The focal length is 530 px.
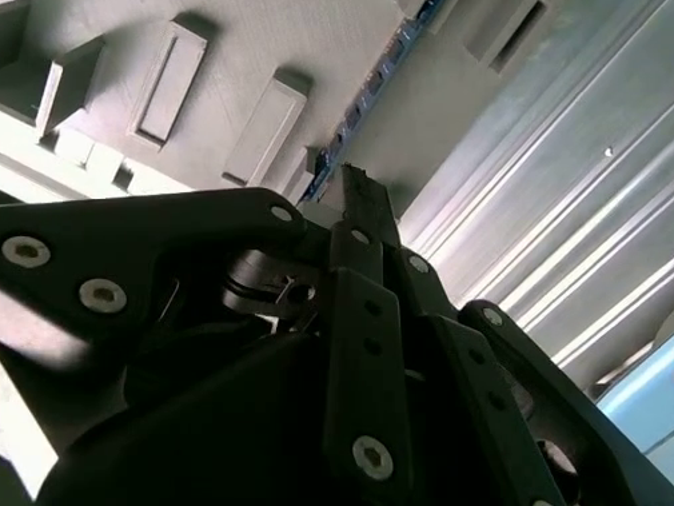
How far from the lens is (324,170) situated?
0.777 feet

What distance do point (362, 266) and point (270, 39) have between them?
0.488 feet

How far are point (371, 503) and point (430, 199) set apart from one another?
0.734 feet

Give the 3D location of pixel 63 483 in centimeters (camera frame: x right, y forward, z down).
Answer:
(-2.8, 5.4, 2.4)

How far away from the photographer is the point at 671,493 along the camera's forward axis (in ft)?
0.31

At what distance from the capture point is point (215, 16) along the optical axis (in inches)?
8.58

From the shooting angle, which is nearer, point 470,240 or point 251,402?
point 251,402

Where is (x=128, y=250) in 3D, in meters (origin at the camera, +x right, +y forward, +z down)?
(-0.034, 0.084, 0.000)

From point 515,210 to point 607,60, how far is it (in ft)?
0.27

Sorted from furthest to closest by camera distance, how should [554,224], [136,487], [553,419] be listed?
1. [554,224]
2. [553,419]
3. [136,487]

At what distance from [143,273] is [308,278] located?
0.139ft

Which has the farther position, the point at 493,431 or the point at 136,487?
the point at 493,431

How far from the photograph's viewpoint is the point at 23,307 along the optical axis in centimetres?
6.7

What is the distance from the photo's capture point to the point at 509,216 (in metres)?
0.28

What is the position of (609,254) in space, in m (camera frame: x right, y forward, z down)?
(0.149, 0.293, 0.001)

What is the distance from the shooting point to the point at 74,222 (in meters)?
0.08

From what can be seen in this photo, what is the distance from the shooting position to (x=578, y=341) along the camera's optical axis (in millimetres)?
327

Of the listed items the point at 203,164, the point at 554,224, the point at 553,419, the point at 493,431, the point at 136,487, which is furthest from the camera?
the point at 554,224

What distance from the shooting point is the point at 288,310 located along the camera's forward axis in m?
0.11

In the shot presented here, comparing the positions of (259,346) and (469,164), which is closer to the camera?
(259,346)

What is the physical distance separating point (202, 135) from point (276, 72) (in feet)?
0.16

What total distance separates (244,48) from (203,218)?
0.490 feet

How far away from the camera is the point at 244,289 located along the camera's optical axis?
4.39 inches
